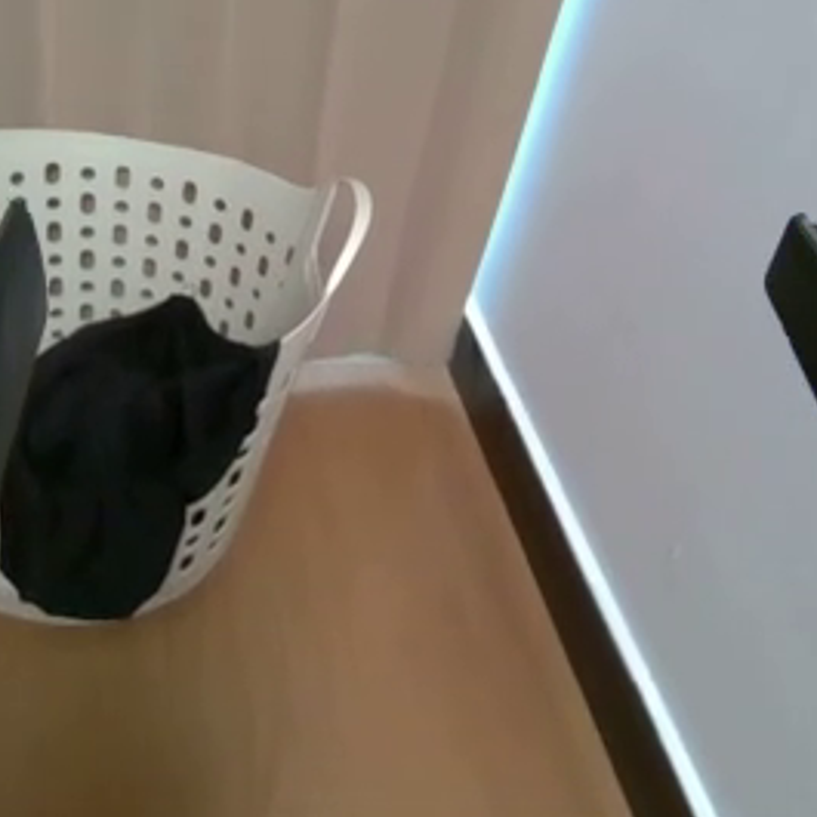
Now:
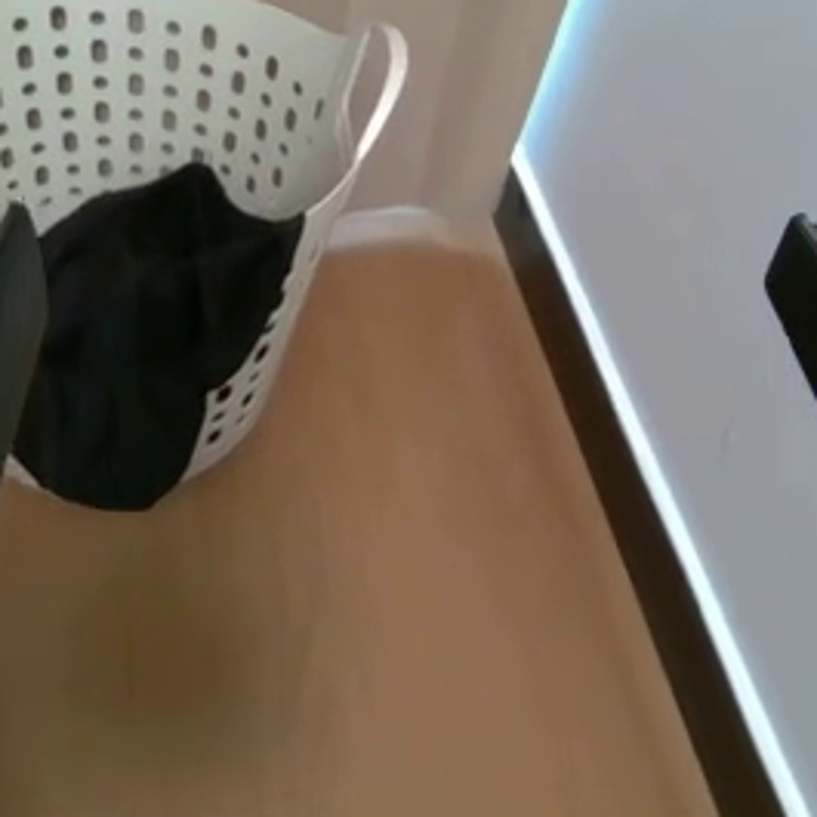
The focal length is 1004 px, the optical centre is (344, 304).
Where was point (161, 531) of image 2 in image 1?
[134, 659]
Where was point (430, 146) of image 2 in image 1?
[389, 296]
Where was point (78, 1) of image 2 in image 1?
[72, 158]
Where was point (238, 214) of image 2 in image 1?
[219, 339]
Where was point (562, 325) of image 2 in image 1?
[516, 461]
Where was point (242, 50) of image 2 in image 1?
[219, 204]
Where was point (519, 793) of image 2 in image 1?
out of view
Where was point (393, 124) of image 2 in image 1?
[358, 265]
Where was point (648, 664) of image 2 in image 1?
[609, 789]
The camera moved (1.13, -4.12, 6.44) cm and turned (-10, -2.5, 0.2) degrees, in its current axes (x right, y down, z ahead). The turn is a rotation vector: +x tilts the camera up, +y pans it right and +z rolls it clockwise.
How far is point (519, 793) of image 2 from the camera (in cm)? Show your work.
Same point in image 1: out of view, so can't triangulate
Estimated depth ≈ 76.2 cm
